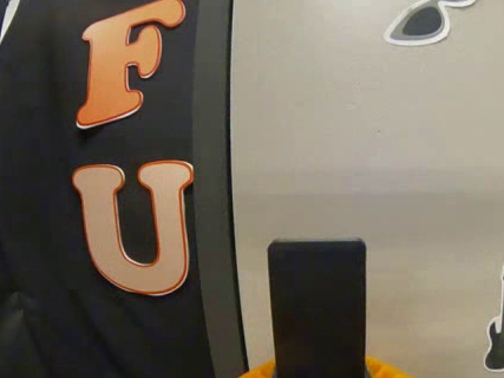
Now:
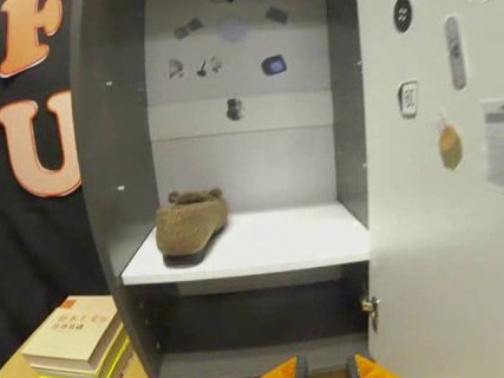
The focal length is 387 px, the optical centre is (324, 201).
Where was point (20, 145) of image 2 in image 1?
[100, 223]
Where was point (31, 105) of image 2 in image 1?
[116, 173]
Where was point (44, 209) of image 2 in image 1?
[129, 304]
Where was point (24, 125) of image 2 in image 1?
[105, 198]
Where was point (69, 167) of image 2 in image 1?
[166, 261]
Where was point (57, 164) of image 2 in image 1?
[148, 256]
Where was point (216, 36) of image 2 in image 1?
hidden
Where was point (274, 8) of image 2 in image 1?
hidden
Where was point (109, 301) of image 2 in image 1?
out of view
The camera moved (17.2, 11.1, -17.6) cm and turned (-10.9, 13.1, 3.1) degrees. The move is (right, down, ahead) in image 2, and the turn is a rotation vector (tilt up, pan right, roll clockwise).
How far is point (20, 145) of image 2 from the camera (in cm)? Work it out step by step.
Same point in image 1: (100, 223)
Lens distortion: too large to triangulate
Depth ≈ 73.9 cm
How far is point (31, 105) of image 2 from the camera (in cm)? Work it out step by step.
Same point in image 1: (116, 173)
Lens distortion: too large to triangulate
Depth ≈ 72.0 cm
